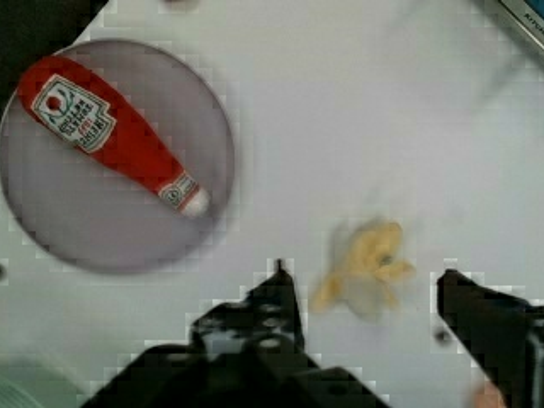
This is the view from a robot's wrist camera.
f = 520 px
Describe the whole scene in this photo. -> A camera looks down on a white surface, where a red toy ketchup bottle lies on a round greyish-purple plate at the upper left. A small, blurry yellow object sits to the right of centre, with black gripper fingers reaching in from the bottom. Parts of other objects show at the edges, including a pale greenish one at the lower left and the corner of a box at the upper right.
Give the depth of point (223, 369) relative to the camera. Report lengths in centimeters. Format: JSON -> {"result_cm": 10.8}
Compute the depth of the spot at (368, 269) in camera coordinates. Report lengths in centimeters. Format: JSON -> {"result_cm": 57.7}
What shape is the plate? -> The plate is round.
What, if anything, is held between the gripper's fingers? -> Nothing that can be seen
